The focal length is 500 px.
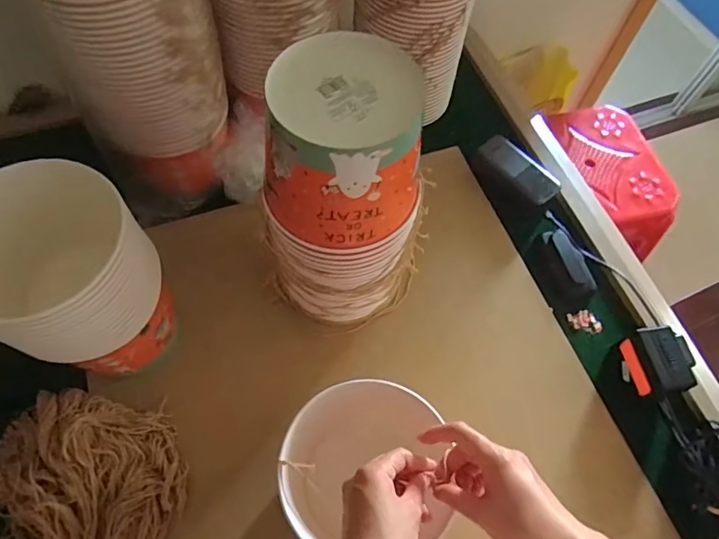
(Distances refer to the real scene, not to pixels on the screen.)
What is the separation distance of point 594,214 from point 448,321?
0.302 metres

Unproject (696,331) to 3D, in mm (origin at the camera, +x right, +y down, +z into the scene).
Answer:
(723, 132, 1087)

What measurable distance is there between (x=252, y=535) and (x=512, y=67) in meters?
1.191

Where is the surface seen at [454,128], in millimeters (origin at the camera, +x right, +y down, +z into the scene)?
(161, -239, 848)

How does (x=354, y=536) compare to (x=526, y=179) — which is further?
(x=526, y=179)

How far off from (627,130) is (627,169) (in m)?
0.095

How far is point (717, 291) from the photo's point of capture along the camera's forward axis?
1.051m

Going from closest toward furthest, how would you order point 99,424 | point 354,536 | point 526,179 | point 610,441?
point 354,536 → point 99,424 → point 610,441 → point 526,179

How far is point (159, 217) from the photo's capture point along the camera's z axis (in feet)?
2.400

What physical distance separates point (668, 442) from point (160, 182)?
2.379 feet

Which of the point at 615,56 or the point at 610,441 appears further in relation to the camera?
the point at 615,56

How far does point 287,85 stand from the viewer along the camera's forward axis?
0.407 metres

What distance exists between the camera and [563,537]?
0.361 meters

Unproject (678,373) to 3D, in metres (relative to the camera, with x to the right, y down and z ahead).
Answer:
(0.368, 0.120, 0.584)

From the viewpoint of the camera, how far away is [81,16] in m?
0.444

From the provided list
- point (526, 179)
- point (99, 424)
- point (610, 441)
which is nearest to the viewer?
point (99, 424)

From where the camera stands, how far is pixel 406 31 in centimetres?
68.3

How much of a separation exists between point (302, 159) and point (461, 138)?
513mm

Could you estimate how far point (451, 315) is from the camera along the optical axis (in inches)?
26.06

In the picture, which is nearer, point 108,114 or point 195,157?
point 108,114

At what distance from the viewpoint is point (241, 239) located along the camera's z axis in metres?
0.638

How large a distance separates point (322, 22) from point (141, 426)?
523 mm

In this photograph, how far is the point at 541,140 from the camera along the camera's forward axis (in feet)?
2.762
